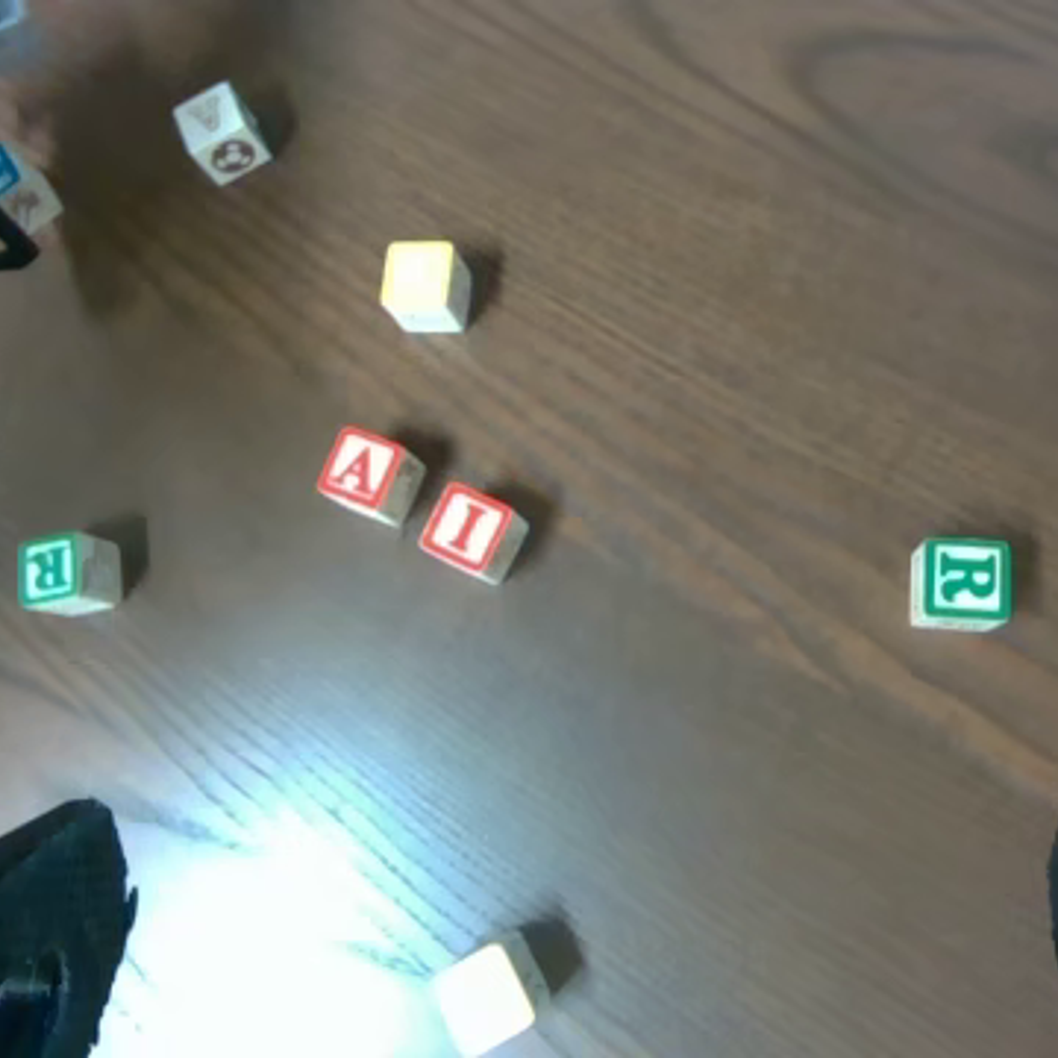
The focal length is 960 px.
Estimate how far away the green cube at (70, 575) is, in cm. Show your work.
Physical size ≈ 3.7 cm
Opposite edges: (70, 533), (70, 615)
Size in the image = 615 - 533 = 82 px
Depth = focal length × physical size / size in the image = 960 × 3.7 / 82 = 43.3 cm
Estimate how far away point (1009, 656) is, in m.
0.36
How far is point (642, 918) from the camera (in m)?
0.37
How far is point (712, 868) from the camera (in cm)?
36.7
